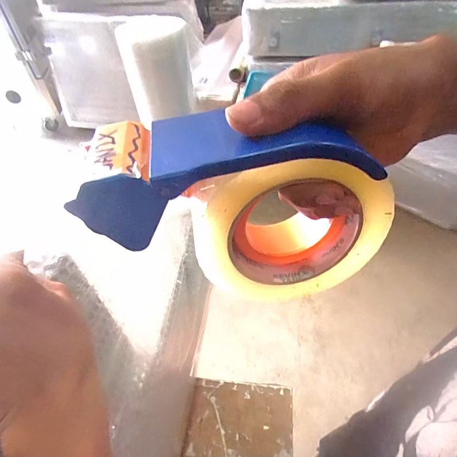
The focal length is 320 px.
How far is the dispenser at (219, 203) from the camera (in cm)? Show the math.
Edge pixels: (80, 186), (390, 231)
Actual span: about 18.9 cm
Apparent span = sqrt((390 - 80)^2 + (231 - 186)^2) = 313 px
Distance = focal length * actual span / apparent span = 320 * 18.9 / 313 = 19.3 cm
